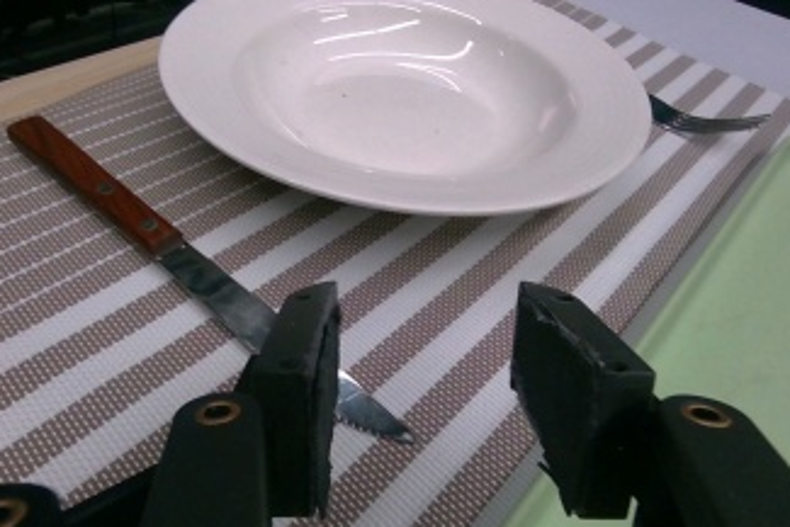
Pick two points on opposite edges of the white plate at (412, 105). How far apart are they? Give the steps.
Real size ~ 19.1 cm
Edges: (176, 108), (647, 108)
Size in the image = 647 - 176 = 471 px
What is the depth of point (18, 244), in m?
0.186
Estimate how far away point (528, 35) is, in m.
0.268
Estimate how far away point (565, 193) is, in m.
0.179
